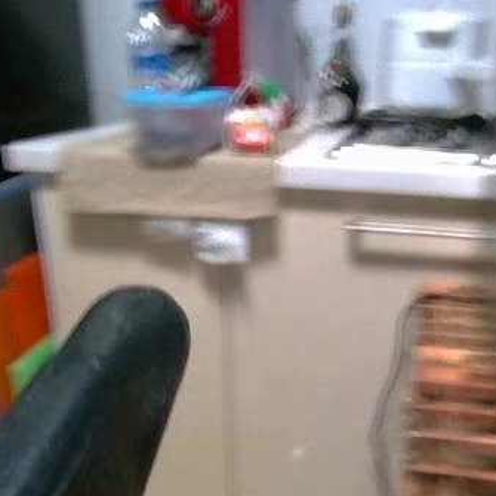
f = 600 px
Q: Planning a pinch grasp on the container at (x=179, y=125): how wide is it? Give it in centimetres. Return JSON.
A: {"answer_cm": 12.0}
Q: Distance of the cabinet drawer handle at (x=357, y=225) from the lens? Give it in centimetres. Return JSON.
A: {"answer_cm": 83.8}
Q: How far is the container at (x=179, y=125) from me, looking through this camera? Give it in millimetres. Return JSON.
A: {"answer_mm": 822}
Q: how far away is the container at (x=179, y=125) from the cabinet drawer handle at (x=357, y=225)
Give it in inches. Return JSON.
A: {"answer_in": 11.0}
